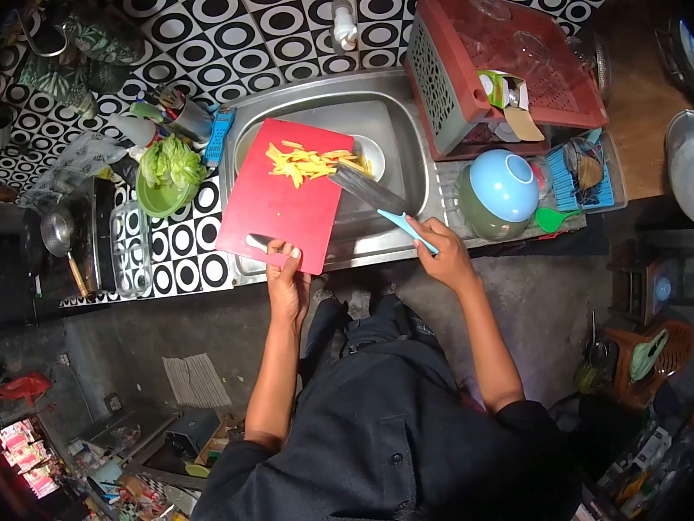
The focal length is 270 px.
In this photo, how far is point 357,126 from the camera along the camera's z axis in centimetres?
56.7

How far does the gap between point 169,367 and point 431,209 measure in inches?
77.66

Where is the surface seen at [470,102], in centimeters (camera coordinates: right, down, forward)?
(18.4, -23.2, 31.4)

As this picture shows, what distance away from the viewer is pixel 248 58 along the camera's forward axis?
46.0 centimetres

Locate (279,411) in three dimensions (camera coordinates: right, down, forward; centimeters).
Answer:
(-10.9, 24.8, 37.8)

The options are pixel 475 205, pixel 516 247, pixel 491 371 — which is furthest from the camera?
pixel 516 247

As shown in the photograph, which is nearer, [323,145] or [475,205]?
[323,145]

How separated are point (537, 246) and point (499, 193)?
0.302m

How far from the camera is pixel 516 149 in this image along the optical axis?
1.855ft

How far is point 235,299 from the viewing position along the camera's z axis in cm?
146.9

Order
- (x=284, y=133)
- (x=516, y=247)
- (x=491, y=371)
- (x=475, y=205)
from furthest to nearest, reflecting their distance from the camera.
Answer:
(x=516, y=247)
(x=475, y=205)
(x=284, y=133)
(x=491, y=371)

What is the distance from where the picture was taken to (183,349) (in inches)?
58.96

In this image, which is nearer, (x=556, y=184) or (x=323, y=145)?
(x=323, y=145)

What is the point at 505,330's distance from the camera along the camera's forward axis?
1.457 meters

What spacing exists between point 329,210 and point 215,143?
42.0 centimetres

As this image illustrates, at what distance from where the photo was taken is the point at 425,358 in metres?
0.433

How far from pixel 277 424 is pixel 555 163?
87.7cm

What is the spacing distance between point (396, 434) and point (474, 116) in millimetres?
434

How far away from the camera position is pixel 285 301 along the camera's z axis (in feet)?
1.298

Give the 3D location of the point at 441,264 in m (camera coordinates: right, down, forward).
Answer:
(0.153, 0.007, 0.414)

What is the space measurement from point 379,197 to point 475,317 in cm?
26.4

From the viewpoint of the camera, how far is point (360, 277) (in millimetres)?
1413
